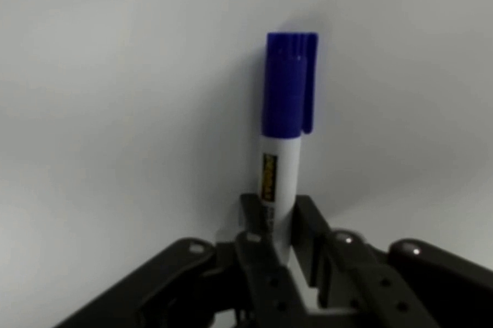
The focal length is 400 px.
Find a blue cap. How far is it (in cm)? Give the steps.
Position in the image: (292, 46)
Endpoints: (286, 138), (292, 33)
Size in the image = √((292 − 286)² + (138 − 33)²) = 105 px
Physical size ≈ 3.6 cm
Distance = focal length × physical size / size in the image = 400 × 3.6 / 105 = 13.7 cm
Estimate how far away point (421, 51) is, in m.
0.154
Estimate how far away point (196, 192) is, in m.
0.178
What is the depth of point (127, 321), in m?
0.091
